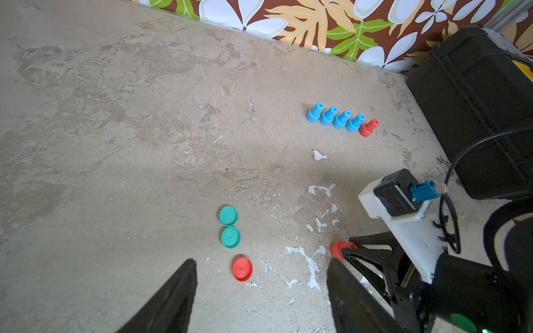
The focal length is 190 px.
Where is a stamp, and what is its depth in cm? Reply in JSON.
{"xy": [338, 250], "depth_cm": 28.0}
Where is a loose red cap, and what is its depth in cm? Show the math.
Position in the image: (242, 268)
Opposite edges: (236, 260), (249, 278)
Span in the image = √((249 - 236)² + (278 - 260)²) = 22 px
True span ≈ 2.7 cm
Depth = focal length · true span / span in the image = 190 · 2.7 / 22 = 23.3 cm
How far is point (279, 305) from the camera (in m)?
0.243
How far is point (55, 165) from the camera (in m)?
0.232
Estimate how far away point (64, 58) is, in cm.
29.6
